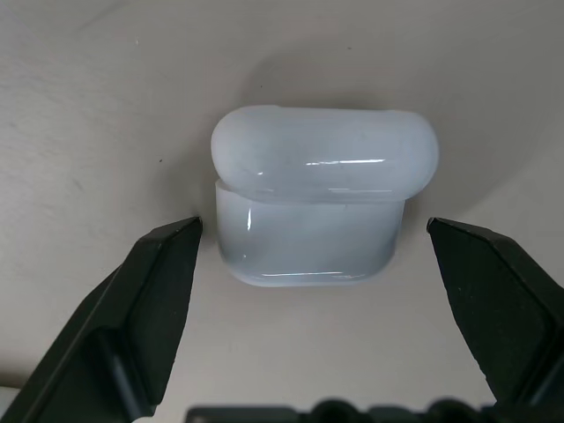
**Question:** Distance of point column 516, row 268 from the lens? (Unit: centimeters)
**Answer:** 6.9 cm

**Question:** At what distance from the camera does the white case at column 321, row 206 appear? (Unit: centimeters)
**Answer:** 8.1 cm

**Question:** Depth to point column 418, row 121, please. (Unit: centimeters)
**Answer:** 8.2 cm

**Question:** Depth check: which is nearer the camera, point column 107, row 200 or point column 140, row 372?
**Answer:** point column 140, row 372

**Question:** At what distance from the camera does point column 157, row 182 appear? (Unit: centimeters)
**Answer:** 10.2 cm

